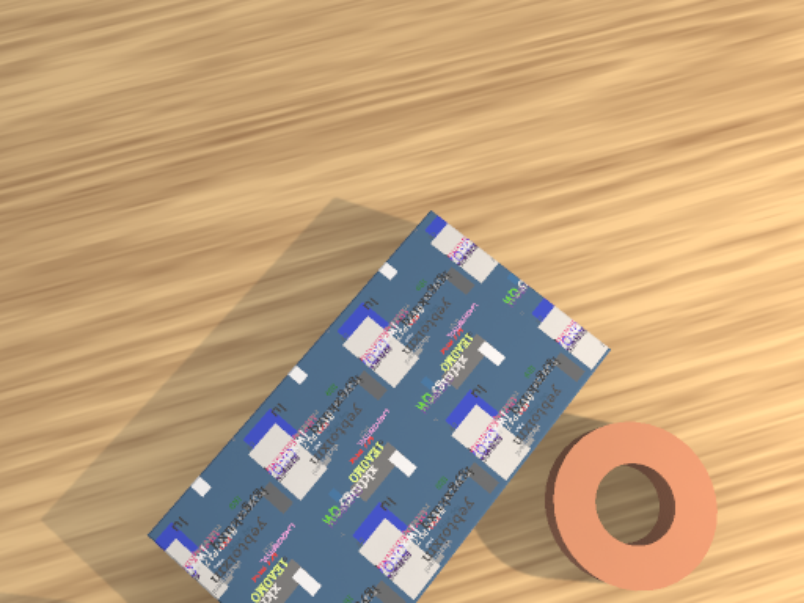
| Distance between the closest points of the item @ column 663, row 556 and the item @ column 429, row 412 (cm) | 1.2 |
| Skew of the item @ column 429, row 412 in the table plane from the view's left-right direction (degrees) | 50 |
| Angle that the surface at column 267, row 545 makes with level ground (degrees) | 0 |
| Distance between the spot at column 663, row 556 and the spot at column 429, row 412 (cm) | 10.7 |
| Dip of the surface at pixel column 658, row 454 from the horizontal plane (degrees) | 0 |
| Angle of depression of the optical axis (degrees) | 76 |
